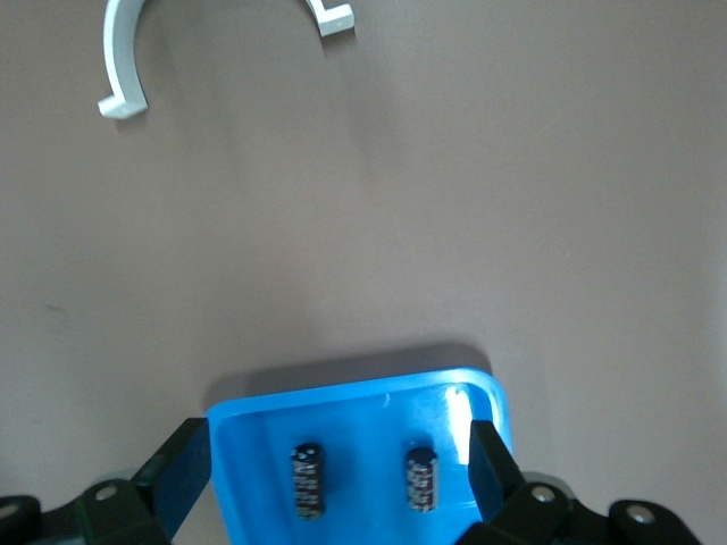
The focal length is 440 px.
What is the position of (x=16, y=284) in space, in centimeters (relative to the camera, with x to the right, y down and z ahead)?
(-30.9, 0.6, 38.5)

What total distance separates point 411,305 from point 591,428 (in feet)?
0.66

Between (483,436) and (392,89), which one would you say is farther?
(392,89)

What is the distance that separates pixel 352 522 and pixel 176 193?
1.138 feet

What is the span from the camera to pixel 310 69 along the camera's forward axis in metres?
0.34

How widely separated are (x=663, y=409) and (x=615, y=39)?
31.4 cm

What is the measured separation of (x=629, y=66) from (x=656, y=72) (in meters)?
0.02

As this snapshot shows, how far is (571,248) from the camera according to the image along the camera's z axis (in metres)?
0.36

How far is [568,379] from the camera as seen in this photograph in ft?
1.27

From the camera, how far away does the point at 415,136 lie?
345 millimetres

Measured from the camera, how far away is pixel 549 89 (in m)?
0.33

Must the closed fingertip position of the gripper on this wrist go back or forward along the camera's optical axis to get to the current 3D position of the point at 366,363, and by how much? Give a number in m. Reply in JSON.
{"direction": "forward", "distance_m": 0.226}

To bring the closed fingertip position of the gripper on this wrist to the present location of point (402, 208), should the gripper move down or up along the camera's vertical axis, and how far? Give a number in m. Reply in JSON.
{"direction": "up", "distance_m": 0.118}

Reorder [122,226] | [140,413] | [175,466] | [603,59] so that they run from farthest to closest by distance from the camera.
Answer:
[140,413]
[122,226]
[603,59]
[175,466]

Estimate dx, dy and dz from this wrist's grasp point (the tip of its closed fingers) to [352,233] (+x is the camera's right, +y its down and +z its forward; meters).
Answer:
(-0.002, -0.099, 0.200)

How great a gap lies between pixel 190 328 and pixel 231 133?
172mm

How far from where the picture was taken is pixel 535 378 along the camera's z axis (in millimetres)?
389

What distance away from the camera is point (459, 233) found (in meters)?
0.36

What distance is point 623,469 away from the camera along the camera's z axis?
407mm

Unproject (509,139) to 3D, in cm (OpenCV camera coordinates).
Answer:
(11.1, -10.8, 34.2)

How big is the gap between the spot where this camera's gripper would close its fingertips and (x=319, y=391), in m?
0.20

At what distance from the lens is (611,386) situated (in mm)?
388

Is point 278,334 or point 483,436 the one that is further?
point 278,334

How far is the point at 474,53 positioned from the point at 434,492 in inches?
14.25

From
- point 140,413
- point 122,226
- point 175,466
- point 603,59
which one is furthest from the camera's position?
point 140,413

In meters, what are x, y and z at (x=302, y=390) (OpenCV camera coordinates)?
(-0.054, 0.094, 0.366)
